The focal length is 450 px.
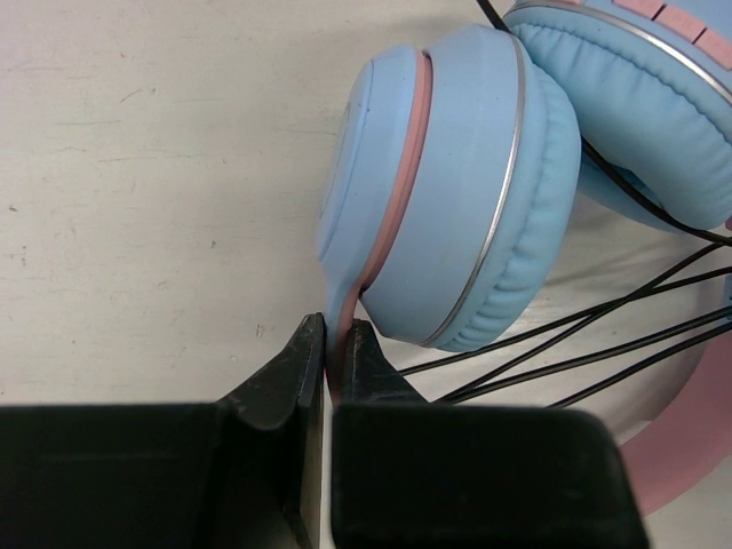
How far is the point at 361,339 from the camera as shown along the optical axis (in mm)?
121

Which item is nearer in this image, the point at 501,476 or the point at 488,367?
the point at 501,476

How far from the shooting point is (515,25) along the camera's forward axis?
122 mm

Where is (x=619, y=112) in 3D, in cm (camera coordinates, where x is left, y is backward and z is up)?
(-6.3, -10.7, 4.0)

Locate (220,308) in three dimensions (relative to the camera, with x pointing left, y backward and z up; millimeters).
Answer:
(64, -211, -14)

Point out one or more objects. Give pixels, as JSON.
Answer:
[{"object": "thin black cord", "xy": [595, 309]}]

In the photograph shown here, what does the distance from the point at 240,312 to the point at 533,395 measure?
0.144 m

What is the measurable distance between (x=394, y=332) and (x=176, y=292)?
130mm

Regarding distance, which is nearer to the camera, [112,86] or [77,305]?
[112,86]

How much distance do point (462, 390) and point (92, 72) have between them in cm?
21.8

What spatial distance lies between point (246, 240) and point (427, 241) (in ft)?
0.399

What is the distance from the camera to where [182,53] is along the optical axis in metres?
0.187

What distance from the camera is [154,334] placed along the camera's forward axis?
215 mm

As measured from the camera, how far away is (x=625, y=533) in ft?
0.096

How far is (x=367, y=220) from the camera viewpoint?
10.5cm

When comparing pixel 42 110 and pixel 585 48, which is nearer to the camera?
pixel 585 48

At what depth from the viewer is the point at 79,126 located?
7.69 inches

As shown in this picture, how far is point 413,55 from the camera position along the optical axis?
10.7 cm
